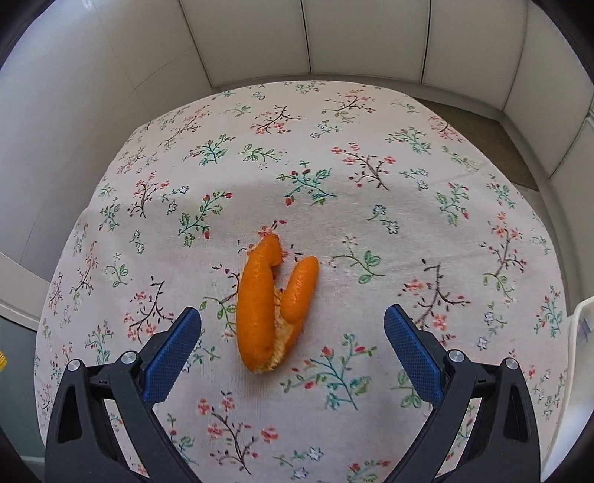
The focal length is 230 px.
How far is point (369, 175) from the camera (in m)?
0.16
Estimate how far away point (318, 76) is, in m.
0.65
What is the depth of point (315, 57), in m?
0.57
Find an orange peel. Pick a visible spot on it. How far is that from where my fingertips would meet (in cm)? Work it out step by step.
Where the fingertips would meet: pixel (294, 309), depth ≈ 12.9 cm
Orange peel: pixel (271, 315), depth ≈ 11.9 cm
Forward = object depth − fingertip depth = 11.9 − 12.9 = -1.0 cm
Right of the fingertips ≈ -1.3 cm
Down from the fingertips ≈ 0.1 cm
Distance = √(forward² + right² + down²) = √((-1.0)² + (-1.3)² + 0.1²) = 1.6 cm
